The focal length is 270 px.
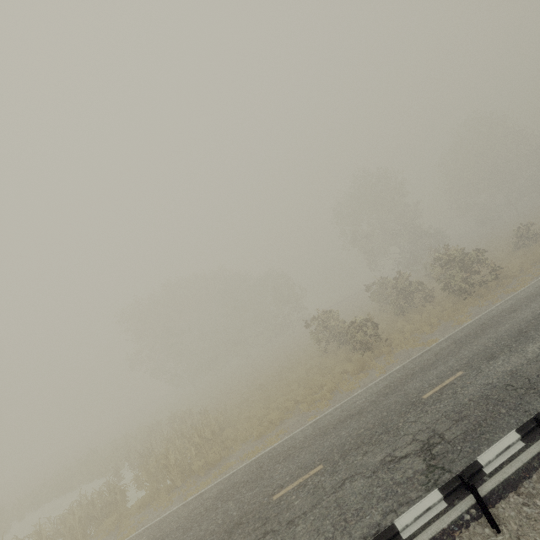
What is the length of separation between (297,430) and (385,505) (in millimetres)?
6303

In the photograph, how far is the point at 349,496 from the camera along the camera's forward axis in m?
6.83

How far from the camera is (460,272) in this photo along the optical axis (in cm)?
1844

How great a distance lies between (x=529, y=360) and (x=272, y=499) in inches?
352

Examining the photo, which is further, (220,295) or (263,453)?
(220,295)

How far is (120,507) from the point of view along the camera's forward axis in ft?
45.5

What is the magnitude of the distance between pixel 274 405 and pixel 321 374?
142 inches

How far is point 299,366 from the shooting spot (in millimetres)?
23016

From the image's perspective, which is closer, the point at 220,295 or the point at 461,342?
the point at 461,342

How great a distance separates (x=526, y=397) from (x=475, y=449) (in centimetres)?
217

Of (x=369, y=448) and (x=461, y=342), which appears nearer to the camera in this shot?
(x=369, y=448)

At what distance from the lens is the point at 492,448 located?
533 centimetres

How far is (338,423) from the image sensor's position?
1053 centimetres

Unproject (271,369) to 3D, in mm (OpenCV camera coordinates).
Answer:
(132, 10339, 28156)

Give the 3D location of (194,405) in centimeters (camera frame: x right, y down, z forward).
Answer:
(-845, 1516, 3022)

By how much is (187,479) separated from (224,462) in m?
2.11

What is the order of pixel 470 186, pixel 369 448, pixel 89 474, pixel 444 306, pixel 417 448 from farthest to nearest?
pixel 470 186 > pixel 89 474 > pixel 444 306 > pixel 369 448 > pixel 417 448

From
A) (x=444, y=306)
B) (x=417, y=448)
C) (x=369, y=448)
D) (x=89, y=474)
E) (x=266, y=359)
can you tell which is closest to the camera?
(x=417, y=448)

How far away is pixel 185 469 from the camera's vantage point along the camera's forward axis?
14.2 m
